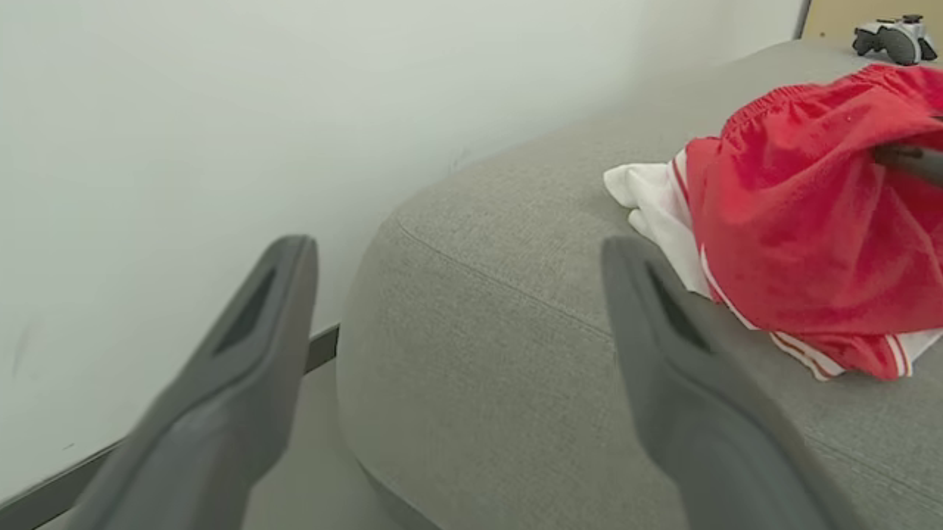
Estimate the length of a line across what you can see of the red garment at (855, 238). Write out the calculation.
Real span ≈ 16.6 cm
Edges: (851, 369), (861, 70)
Span in pixels = √((861 - 851)² + (369 - 70)²) = 299 px
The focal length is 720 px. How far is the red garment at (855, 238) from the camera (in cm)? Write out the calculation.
Depth = focal length × real span / span in pixels = 720 × 16.6 / 299 = 40.0 cm
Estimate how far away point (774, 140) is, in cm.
40.4
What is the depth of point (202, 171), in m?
0.699
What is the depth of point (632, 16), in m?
1.284
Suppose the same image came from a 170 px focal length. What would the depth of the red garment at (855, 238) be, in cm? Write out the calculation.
Depth = focal length × real span / span in pixels = 170 × 16.6 / 299 = 9.4 cm
